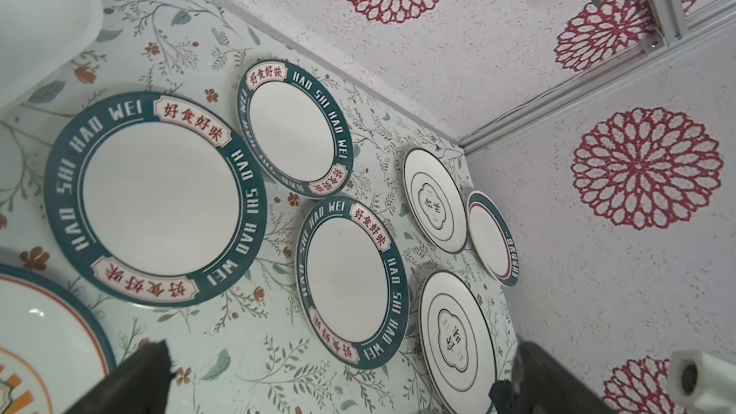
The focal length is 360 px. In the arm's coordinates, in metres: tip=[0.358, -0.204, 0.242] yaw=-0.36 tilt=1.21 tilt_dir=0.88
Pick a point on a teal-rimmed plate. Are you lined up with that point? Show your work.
Teal-rimmed plate: pixel (289, 111)
Going straight down, the gripper lands at: (99, 408)
Gap right in the image: about 0.115 m
Gap up in the image: about 0.303 m
Image right, in the arm's axes = (cos(yaw), sin(yaw)) = (cos(-0.36), sin(-0.36)) = (0.936, -0.352)
Image up, in the arm's axes = (-sin(yaw), cos(yaw)) = (0.352, 0.936)
Move = gap right * image right + gap up * image up = 0.115 * (0.936, -0.352) + 0.303 * (0.352, 0.936) = (0.214, 0.243) m
Target = tip + move = (0.358, -0.204) + (0.214, 0.243) = (0.572, 0.039) m
Length of the move = sqrt(0.214^2 + 0.243^2) = 0.324 m
Lined up (within 0.02 m)? 0.324 >= 0.02, so no
